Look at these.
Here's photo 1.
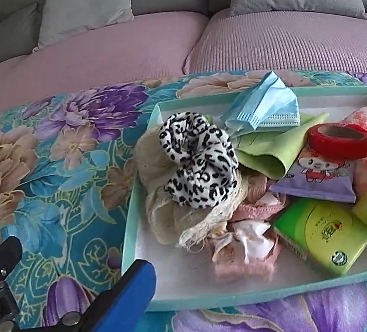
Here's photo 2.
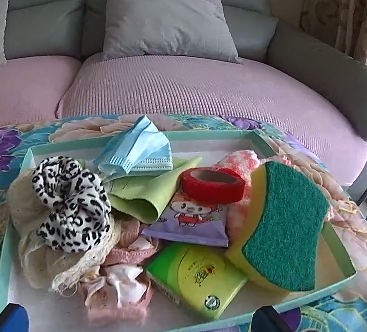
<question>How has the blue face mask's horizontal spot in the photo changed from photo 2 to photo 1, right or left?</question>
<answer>right</answer>
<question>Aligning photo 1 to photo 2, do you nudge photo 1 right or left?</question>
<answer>left</answer>
